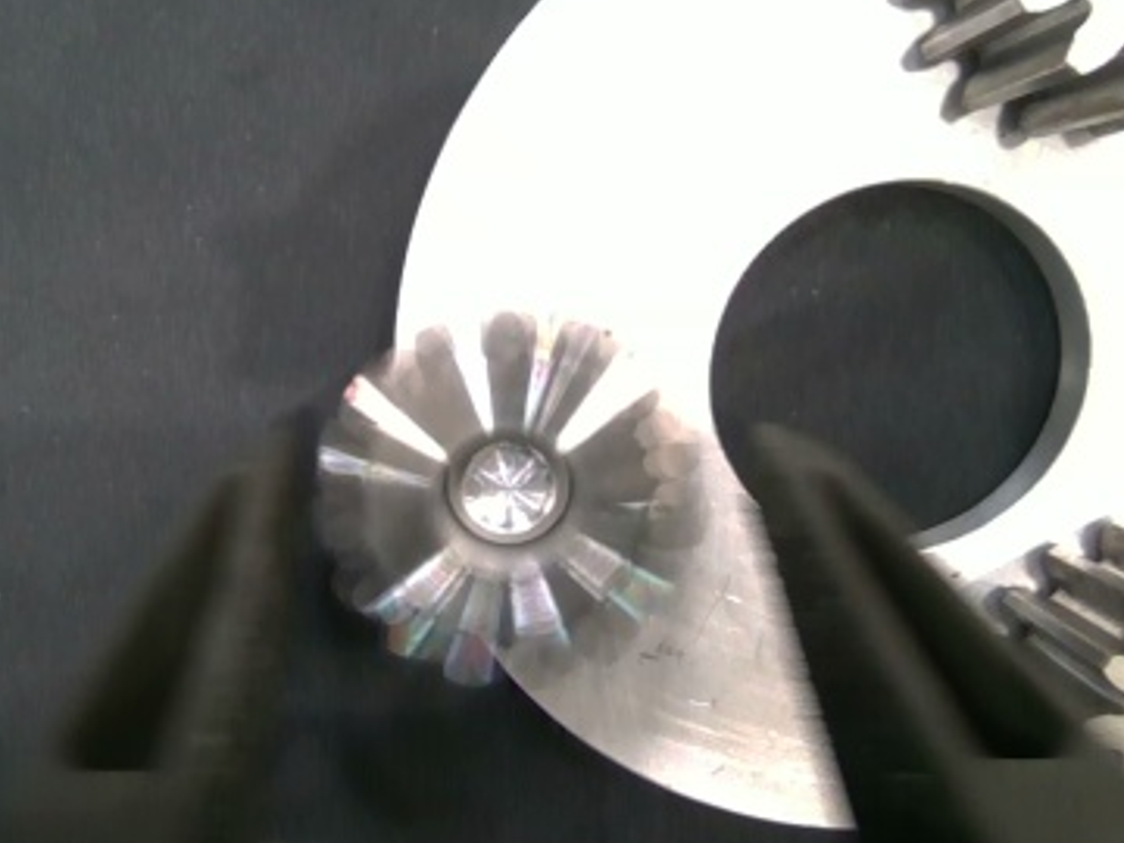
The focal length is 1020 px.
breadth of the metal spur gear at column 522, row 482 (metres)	0.050
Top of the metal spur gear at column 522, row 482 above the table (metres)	0.027
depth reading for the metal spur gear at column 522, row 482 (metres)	0.125
